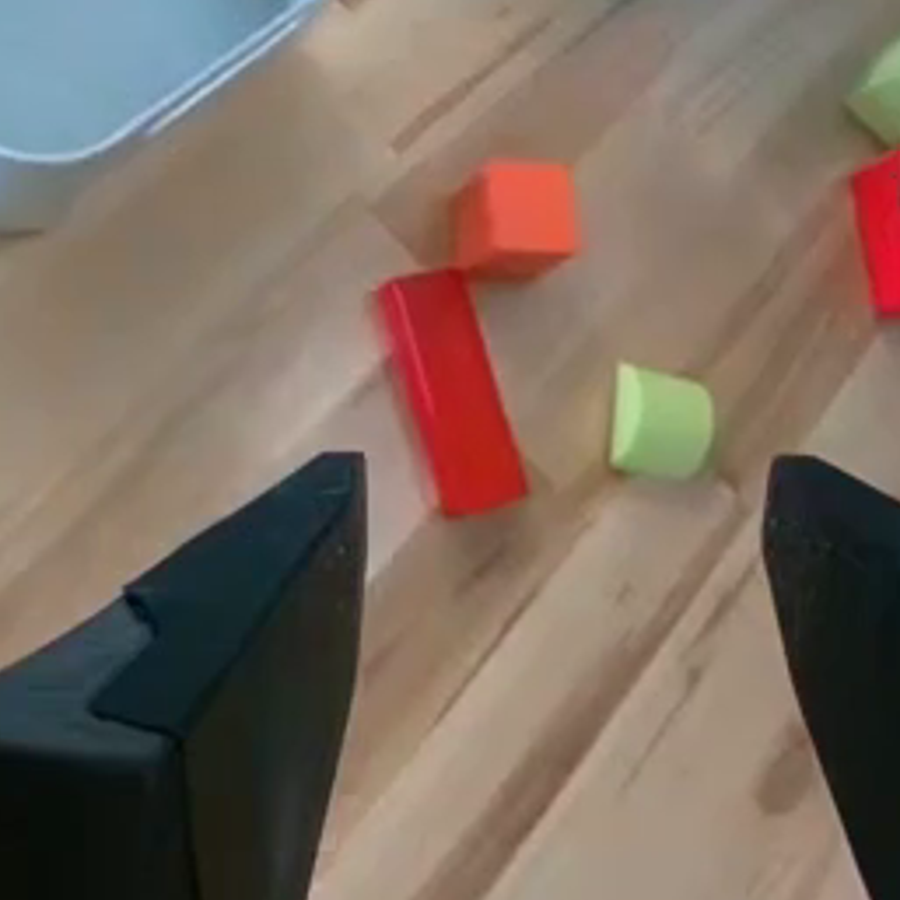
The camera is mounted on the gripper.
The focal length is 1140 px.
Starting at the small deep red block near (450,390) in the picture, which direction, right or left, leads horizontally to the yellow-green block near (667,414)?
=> right
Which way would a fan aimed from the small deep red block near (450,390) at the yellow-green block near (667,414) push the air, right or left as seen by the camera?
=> right
